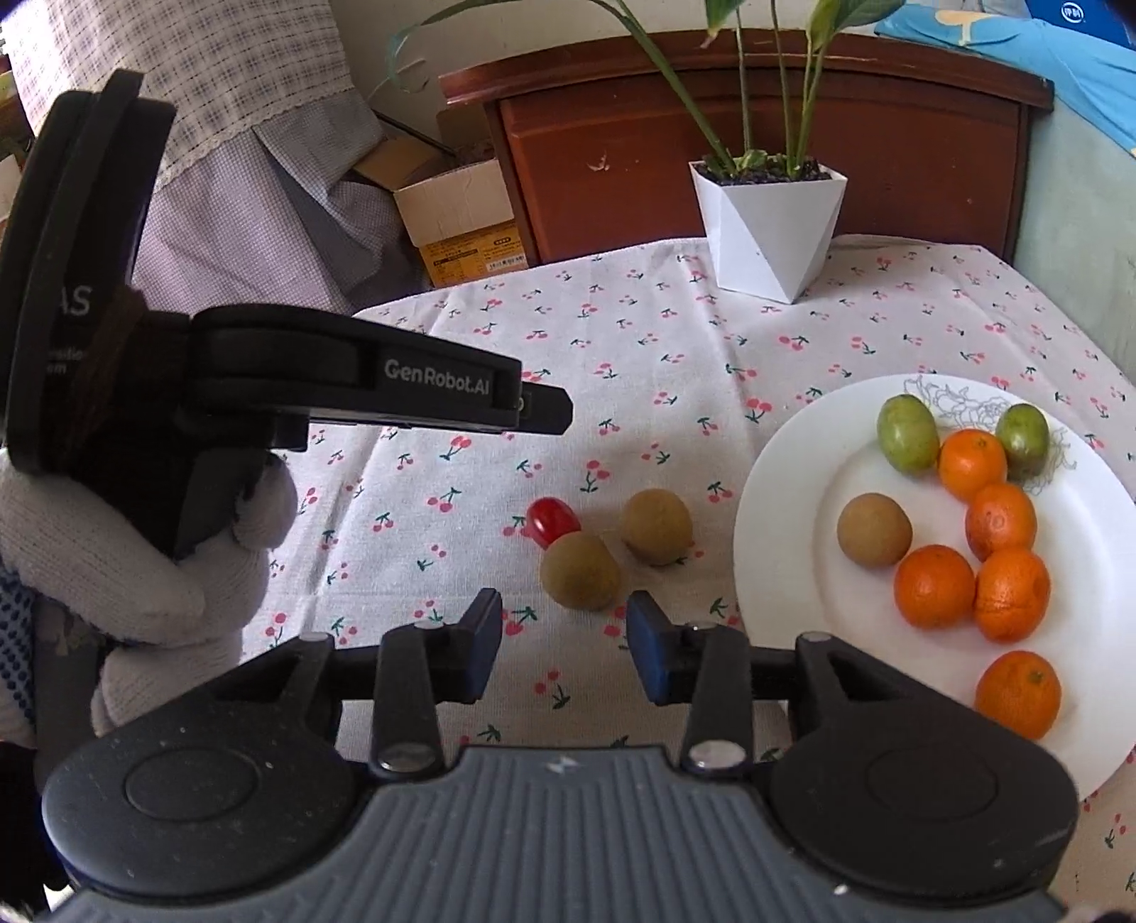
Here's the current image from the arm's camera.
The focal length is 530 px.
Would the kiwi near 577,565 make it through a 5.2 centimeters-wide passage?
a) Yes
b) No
a)
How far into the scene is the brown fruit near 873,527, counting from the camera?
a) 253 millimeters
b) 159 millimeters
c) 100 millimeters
b)
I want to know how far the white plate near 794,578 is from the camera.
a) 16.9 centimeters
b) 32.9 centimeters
a)
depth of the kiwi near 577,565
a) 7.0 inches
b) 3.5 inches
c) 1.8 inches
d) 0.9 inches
a)
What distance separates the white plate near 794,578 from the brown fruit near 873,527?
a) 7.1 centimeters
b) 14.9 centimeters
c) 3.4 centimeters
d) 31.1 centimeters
c)
